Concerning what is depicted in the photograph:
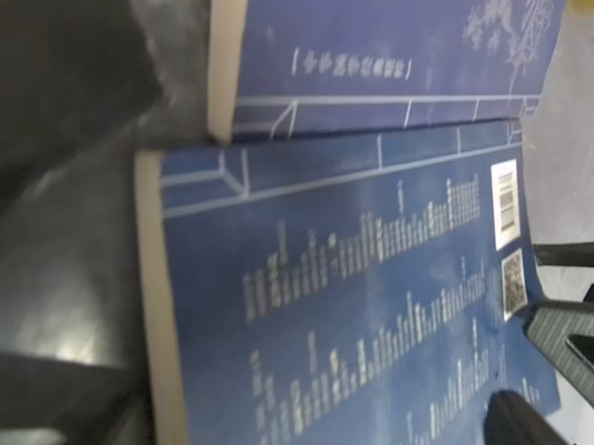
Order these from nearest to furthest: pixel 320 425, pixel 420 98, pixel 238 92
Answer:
pixel 238 92, pixel 320 425, pixel 420 98

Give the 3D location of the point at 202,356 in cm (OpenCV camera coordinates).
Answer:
(-1.8, 2.3, 8.8)

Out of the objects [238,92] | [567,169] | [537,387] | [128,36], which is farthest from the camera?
[567,169]

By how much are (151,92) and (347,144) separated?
57 millimetres

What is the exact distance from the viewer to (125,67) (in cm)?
6.8

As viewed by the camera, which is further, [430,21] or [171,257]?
[430,21]

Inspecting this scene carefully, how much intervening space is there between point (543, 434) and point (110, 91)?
0.092 meters

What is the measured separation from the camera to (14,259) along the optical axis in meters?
0.078

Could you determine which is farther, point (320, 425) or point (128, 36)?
point (320, 425)

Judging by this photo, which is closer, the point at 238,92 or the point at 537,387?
the point at 238,92

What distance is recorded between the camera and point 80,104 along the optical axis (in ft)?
0.216

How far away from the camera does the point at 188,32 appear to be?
0.087 metres

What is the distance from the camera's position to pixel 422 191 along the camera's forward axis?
0.142 m

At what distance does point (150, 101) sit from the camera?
0.239ft

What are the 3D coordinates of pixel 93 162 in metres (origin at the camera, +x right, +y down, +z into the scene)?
(-0.038, -0.011, 0.082)

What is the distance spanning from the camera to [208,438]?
0.091m

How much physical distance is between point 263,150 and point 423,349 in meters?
0.088

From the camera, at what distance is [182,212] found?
0.082 metres

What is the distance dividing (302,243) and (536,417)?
56 millimetres

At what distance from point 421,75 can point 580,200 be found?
0.299 meters

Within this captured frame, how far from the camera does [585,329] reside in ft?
0.581

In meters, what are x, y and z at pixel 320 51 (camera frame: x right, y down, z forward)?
(0.006, -0.037, 0.099)

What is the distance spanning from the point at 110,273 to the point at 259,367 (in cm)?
3.6
